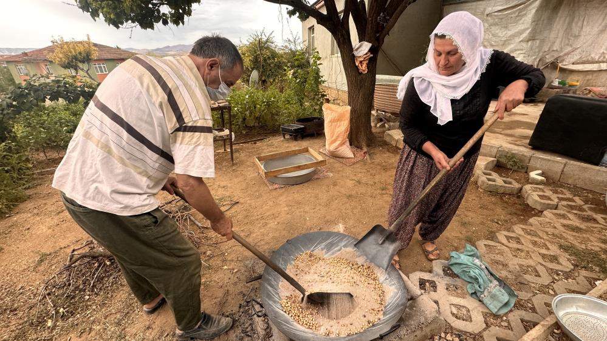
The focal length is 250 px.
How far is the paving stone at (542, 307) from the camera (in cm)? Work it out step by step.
Edges: (543, 294), (544, 318)
True span ≈ 18.3 cm
Span in the image = √((544 - 543)² + (318 - 294)²) = 24 px
Depth = focal length × true span / span in the image = 250 × 18.3 / 24 = 190.6 cm
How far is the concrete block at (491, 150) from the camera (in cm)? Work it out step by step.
Edges: (480, 148), (497, 152)
True span ≈ 26.5 cm
Span in the image = √((497 - 480)² + (152 - 148)²) = 17 px
Depth = focal length × true span / span in the image = 250 × 26.5 / 17 = 389.7 cm
